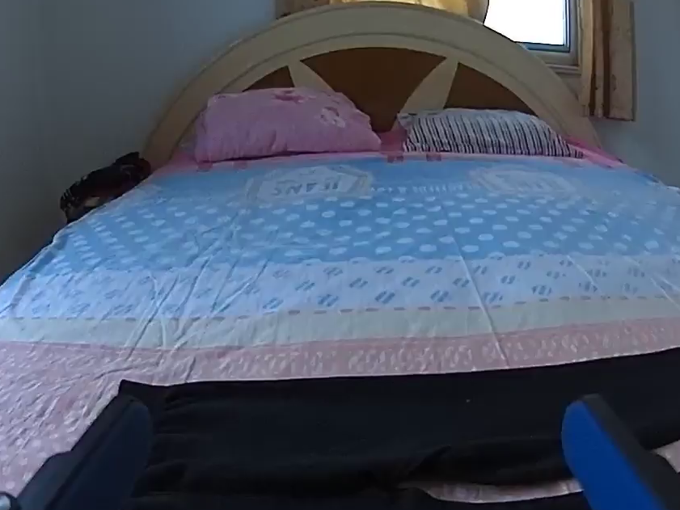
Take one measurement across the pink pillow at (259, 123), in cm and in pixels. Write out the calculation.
Real size ≈ 57.7 cm
Opposite edges: (197, 128), (368, 116)
Size in the image = √((368 - 197)² + (128 - 116)²) = 171 px
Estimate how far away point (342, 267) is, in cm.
75.3
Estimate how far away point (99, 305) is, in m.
0.654
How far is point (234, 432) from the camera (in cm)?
40.4
